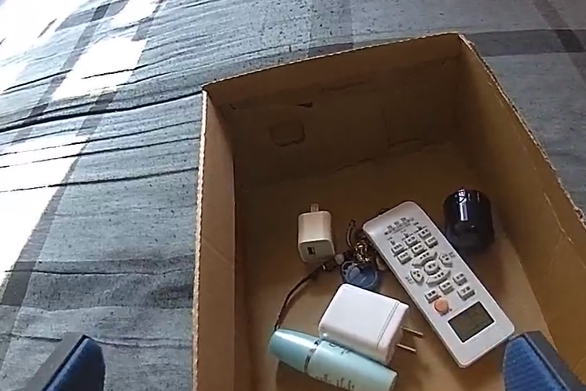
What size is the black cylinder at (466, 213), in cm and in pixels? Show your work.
Actual span ~ 4.9 cm
Opposite edges: (463, 188), (472, 253)
Span in the image = sqrt((472 - 463)**2 + (253 - 188)**2) = 66 px
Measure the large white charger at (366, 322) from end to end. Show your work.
Actual span ~ 5.4 cm
Opposite edges: (327, 304), (400, 337)
Span in the image = sqrt((400 - 327)**2 + (337 - 304)**2) = 80 px
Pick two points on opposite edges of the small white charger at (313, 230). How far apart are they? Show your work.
Actual span ~ 4.2 cm
Opposite edges: (311, 209), (318, 263)
Span in the image = sqrt((318 - 311)**2 + (263 - 209)**2) = 54 px
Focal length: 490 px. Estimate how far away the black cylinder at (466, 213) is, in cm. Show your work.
Distance from the camera = focal length * actual span / span in the image = 490 * 4.9 / 66 = 36.4 cm
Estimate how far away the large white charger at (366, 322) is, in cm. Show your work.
Distance from the camera = focal length * actual span / span in the image = 490 * 5.4 / 80 = 33.1 cm
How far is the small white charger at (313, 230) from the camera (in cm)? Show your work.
Distance from the camera = focal length * actual span / span in the image = 490 * 4.2 / 54 = 38.1 cm
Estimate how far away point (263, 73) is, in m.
0.370
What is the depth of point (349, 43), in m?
0.576
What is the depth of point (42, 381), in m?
0.085
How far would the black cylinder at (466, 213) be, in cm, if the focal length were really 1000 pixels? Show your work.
Distance from the camera = focal length * actual span / span in the image = 1000 * 4.9 / 66 = 74.2 cm
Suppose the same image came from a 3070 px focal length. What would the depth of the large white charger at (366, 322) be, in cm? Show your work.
Distance from the camera = focal length * actual span / span in the image = 3070 * 5.4 / 80 = 207.2 cm
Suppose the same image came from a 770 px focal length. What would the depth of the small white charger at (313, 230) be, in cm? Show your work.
Distance from the camera = focal length * actual span / span in the image = 770 * 4.2 / 54 = 59.9 cm
